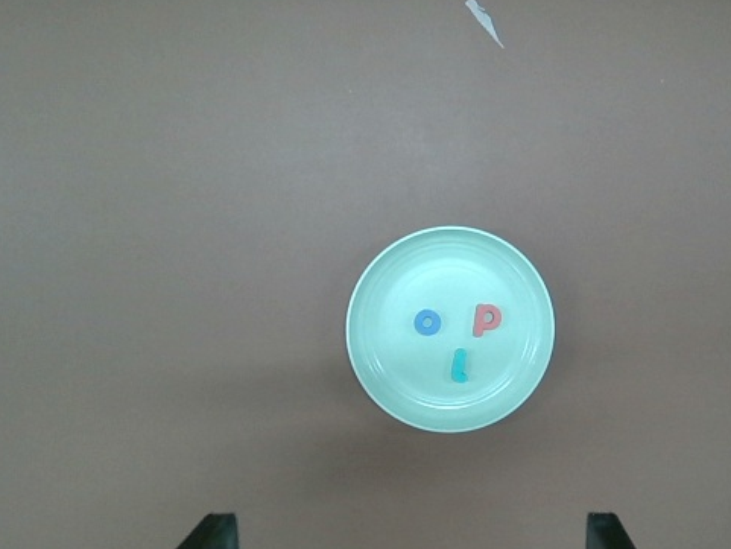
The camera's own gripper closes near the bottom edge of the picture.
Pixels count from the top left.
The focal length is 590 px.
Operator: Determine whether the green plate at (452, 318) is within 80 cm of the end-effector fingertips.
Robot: yes
